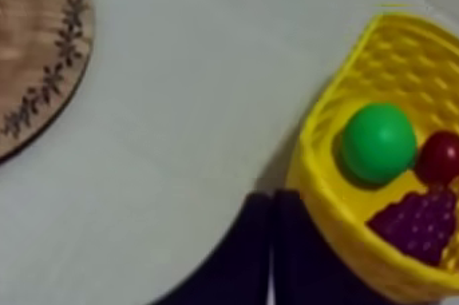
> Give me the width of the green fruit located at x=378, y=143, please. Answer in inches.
I'd estimate 2.5 inches.
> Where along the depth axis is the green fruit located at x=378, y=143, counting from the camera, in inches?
16.3 inches or so.
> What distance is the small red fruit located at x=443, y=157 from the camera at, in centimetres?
About 44.1 centimetres from the camera.
